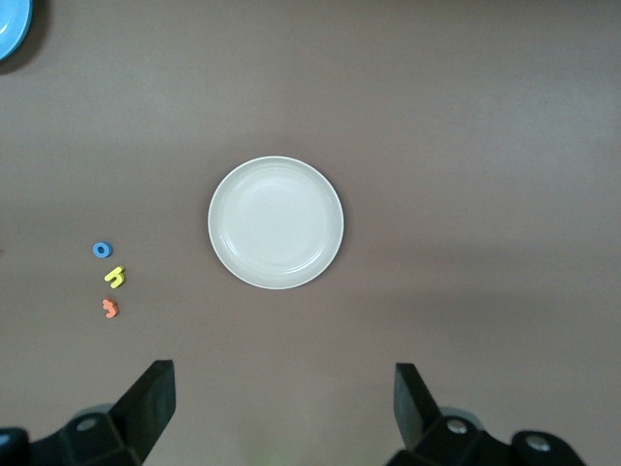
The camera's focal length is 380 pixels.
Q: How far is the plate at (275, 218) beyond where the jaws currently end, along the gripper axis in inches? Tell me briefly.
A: Close to 16.3 inches.
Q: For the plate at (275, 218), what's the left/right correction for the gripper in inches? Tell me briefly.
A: 1.7 inches left.
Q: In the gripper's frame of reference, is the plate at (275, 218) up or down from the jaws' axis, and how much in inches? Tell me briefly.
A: Moving 1.4 inches up aligns it.
